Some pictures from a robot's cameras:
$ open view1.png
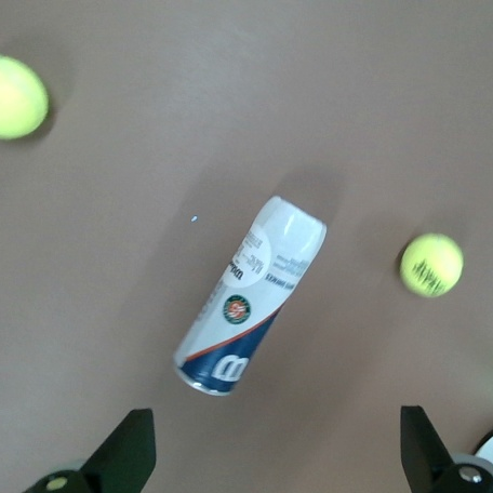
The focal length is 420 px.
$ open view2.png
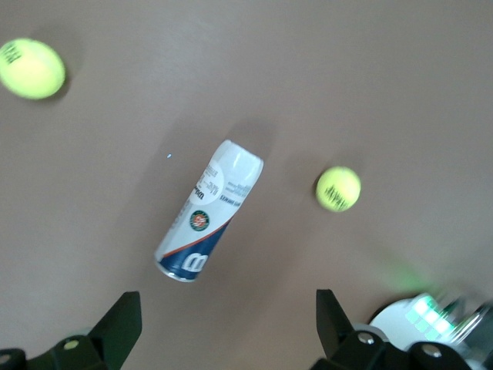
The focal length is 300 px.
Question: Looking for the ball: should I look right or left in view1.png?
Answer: left

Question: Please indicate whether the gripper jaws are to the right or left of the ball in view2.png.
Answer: right

